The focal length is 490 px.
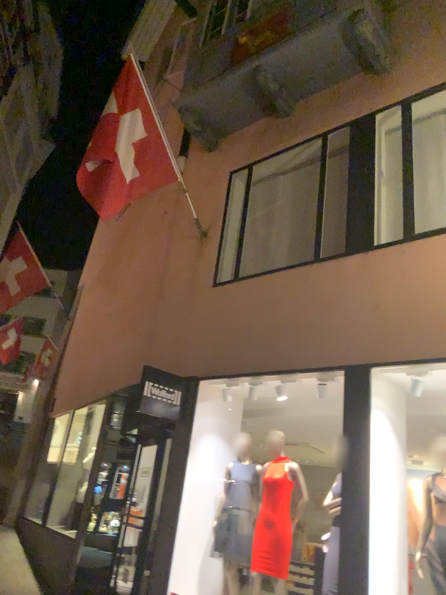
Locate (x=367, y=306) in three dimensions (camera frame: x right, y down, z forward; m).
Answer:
(1.25, 0.13, 4.27)

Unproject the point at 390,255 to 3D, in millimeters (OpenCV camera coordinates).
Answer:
(1478, -313, 4348)

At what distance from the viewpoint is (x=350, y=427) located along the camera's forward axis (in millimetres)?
3971

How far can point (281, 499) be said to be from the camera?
435cm

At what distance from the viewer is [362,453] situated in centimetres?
386

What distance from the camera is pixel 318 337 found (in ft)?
14.7

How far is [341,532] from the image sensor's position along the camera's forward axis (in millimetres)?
3656

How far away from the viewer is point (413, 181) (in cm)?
448

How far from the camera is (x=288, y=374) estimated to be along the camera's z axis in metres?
4.57

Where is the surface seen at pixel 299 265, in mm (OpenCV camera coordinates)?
(783, -266, 4992)

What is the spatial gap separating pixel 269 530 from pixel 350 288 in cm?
225

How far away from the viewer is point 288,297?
4859 millimetres

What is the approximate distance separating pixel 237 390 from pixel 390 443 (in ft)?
5.11

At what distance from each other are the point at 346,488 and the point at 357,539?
1.16 feet

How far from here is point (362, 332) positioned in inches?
166
